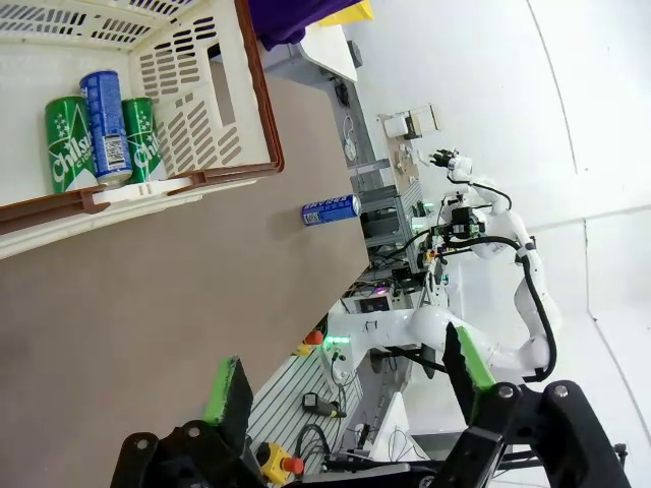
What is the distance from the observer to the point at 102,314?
1.209 ft

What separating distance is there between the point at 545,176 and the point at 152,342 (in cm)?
435.7

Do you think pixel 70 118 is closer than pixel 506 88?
Yes

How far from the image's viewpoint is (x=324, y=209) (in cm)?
83.0

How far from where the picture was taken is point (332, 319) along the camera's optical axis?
114.0cm

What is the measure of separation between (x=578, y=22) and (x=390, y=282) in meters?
3.662

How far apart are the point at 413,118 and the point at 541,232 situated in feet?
7.632

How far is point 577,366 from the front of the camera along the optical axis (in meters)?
3.105

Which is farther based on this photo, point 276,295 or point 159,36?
point 276,295

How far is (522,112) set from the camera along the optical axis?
3551mm

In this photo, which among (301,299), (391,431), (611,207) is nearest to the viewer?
(301,299)

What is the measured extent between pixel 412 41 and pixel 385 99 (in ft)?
2.636

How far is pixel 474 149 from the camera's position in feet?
12.925

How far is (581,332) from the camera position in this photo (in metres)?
3.539

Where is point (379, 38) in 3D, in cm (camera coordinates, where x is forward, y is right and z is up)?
(392.2, 65.7, 257.0)

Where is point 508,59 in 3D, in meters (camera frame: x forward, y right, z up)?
(3.405, 2.050, 2.150)

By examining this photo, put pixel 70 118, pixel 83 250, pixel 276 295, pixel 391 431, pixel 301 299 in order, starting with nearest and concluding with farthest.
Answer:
pixel 70 118 < pixel 83 250 < pixel 276 295 < pixel 301 299 < pixel 391 431

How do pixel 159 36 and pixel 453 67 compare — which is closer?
pixel 159 36

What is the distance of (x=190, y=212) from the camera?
0.531m

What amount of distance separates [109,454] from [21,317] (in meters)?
0.185

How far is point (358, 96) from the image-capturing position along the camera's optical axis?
14.108ft

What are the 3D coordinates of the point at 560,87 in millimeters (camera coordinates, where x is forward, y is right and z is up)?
(3252, 2633, 1822)

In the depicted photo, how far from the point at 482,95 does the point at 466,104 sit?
0.225 meters
